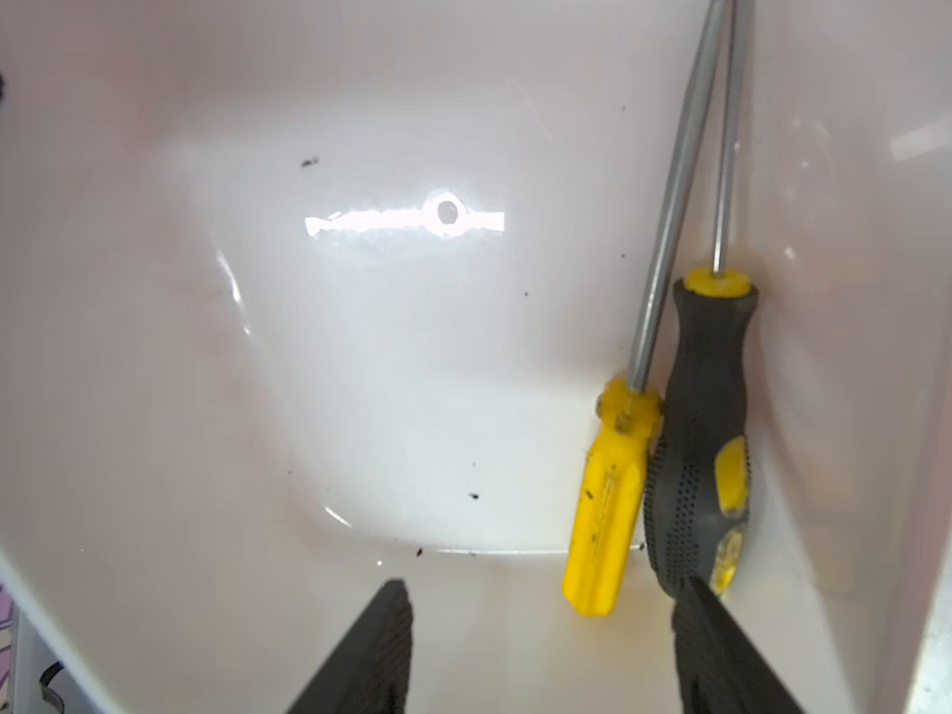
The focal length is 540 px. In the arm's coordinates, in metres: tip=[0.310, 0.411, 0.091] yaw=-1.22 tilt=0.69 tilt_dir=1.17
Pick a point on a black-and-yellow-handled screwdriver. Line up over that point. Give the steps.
Black-and-yellow-handled screwdriver: pixel (702, 403)
Going straight down, the gripper lands at: (650, 519)
Offset right in the picture ≈ 0.013 m
Offset up in the picture ≈ 0.028 m
Picture right, in the arm's axes = (cos(yaw), sin(yaw)) = (cos(-1.22), sin(-1.22)) = (0.344, -0.939)
Picture up, in the arm's axes = (-sin(yaw), cos(yaw)) = (0.939, 0.344)
Move = offset right * picture right + offset up * picture up = 0.013 * (0.344, -0.939) + 0.028 * (0.939, 0.344) = (0.031, -0.003) m
New position = tip + move = (0.310, 0.411) + (0.031, -0.003) = (0.341, 0.408) m
Distance to move = sqrt(0.031^2 + (-0.003)^2) = 0.031 m
Lined up to begin with (within 0.02 m)? 0.031 >= 0.02, so no
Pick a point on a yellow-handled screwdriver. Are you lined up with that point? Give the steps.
Yellow-handled screwdriver: pixel (607, 487)
Going straight down, the gripper lands at: (650, 519)
Offset right in the picture ≈ -0.010 m
Offset up in the picture ≈ 0.007 m
Picture right, in the arm's axes = (cos(yaw), sin(yaw)) = (cos(-1.22), sin(-1.22)) = (0.344, -0.939)
Picture up, in the arm's axes = (-sin(yaw), cos(yaw)) = (0.939, 0.344)
Move = offset right * picture right + offset up * picture up = -0.010 * (0.344, -0.939) + 0.007 * (0.939, 0.344) = (0.003, 0.012) m
New position = tip + move = (0.310, 0.411) + (0.003, 0.012) = (0.313, 0.423) m
Distance to move = sqrt(0.003^2 + 0.012^2) = 0.012 m
Lined up (within 0.02 m)? 0.012 < 0.02, so yes
